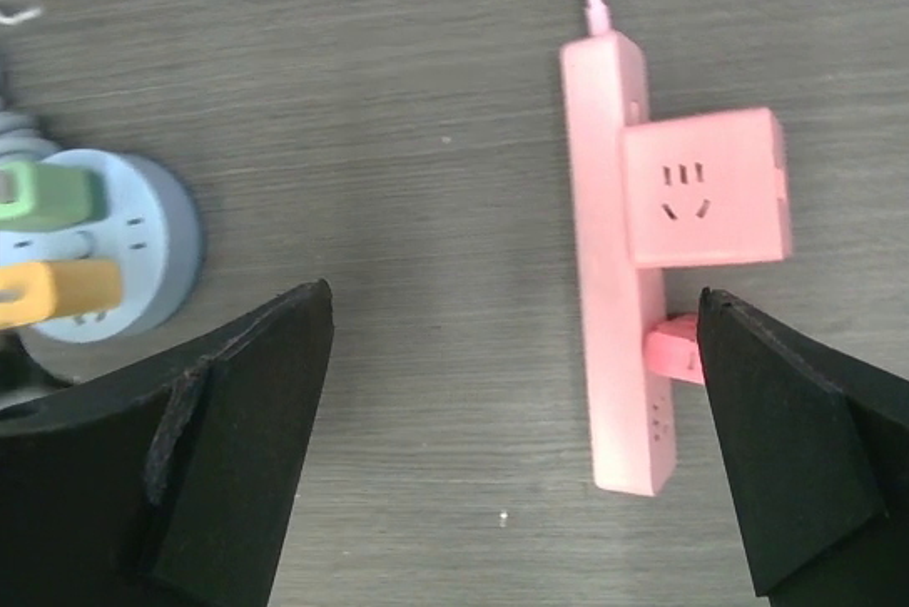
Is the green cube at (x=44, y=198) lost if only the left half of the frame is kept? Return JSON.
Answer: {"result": "no"}
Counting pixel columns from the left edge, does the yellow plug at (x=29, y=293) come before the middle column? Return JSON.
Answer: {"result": "yes"}
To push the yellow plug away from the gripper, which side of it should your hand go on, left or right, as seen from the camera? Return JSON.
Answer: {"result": "right"}
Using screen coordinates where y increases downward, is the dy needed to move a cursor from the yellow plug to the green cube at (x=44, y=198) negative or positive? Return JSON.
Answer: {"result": "negative"}
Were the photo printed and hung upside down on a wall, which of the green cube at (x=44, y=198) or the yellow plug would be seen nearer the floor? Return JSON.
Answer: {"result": "the green cube"}
